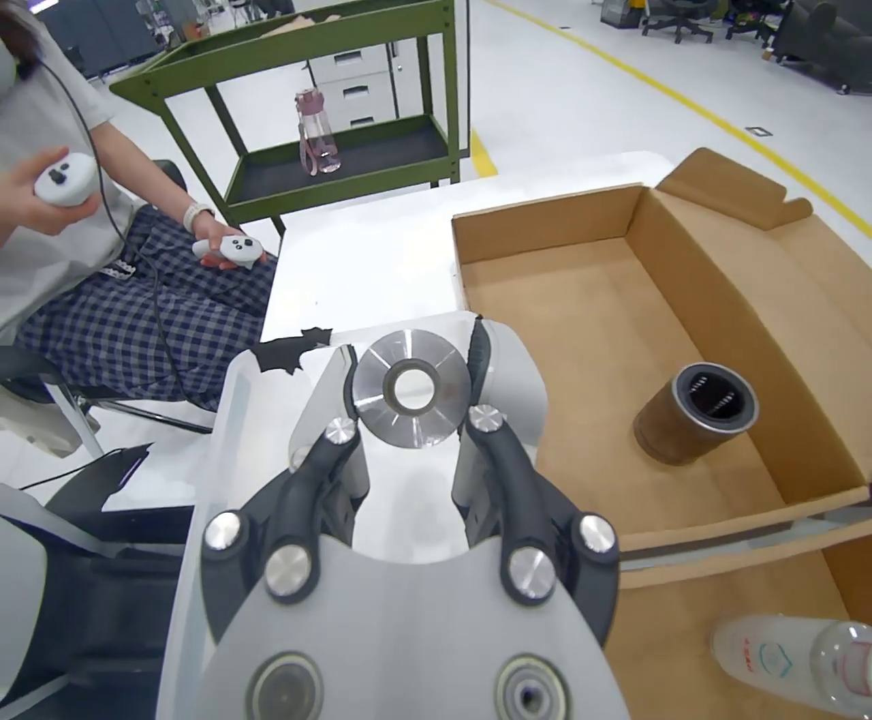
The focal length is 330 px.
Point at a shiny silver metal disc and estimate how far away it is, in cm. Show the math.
Pixel: (412, 426)
Edge pixels: (412, 329), (412, 448)
Size in pixels = 448 - 329 = 119 px
Actual size ≈ 3.8 cm
Distance from the camera = focal length × actual size / size in pixels = 330 × 3.8 / 119 = 10.5 cm
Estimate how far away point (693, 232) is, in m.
0.29
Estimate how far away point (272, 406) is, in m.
0.32
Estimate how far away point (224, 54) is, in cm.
60.4
